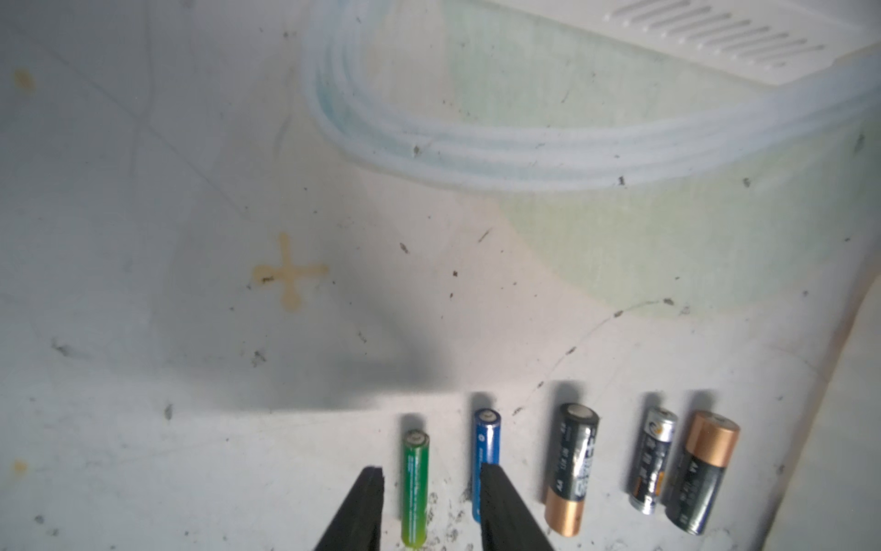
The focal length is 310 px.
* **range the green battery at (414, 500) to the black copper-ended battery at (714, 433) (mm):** 123
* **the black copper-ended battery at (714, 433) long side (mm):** 49
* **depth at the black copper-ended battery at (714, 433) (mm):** 125
